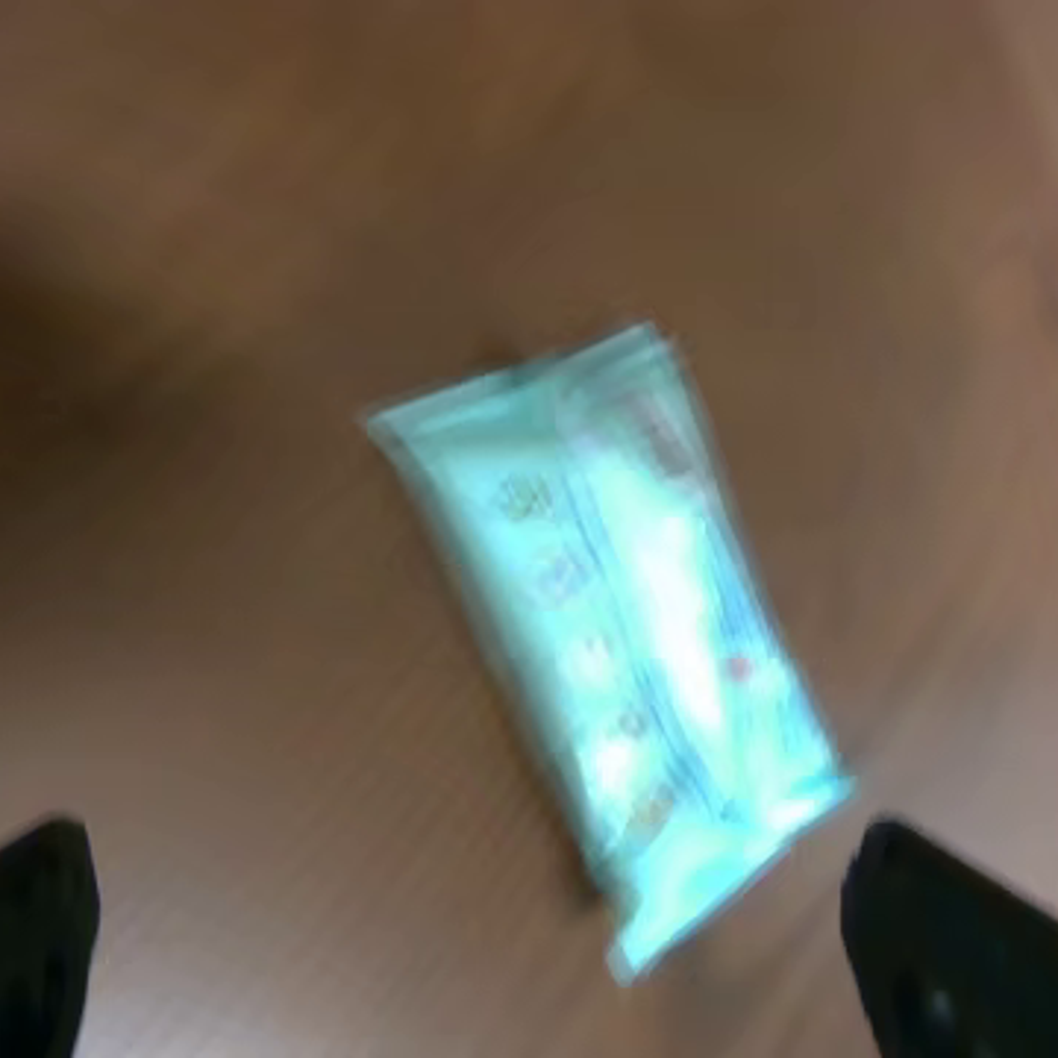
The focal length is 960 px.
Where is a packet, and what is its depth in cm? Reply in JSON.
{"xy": [551, 454], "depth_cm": 23.2}
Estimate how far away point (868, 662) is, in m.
0.322
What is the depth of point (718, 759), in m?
0.244
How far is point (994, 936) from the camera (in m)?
0.070
